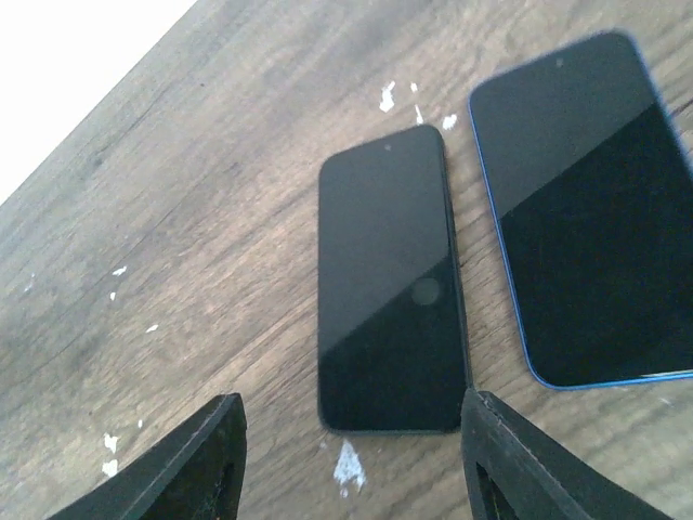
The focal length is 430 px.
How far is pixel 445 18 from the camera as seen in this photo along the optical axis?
9.73 inches

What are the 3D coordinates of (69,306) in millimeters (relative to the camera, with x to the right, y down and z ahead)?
(-228, 34, 340)

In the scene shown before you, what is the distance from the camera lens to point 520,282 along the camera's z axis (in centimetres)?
17.0

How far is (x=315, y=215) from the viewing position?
24.5 centimetres

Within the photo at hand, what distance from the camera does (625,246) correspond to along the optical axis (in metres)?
0.156

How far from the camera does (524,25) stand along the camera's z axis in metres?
0.219

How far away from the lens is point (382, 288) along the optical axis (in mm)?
199

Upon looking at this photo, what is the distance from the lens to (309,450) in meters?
0.198

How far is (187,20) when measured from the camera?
413mm

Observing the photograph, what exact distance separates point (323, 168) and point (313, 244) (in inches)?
1.71

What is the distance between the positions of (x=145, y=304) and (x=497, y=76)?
0.260 m

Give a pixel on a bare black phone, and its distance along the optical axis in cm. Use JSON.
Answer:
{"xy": [390, 288], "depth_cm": 19.7}

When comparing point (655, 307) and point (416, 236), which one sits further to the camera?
point (416, 236)

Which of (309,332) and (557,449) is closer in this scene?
(557,449)

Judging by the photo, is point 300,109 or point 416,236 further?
point 300,109

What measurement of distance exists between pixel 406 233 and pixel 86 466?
0.822 ft

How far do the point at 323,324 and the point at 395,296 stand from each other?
40mm

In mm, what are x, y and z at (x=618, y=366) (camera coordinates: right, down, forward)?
(92, 35, 144)
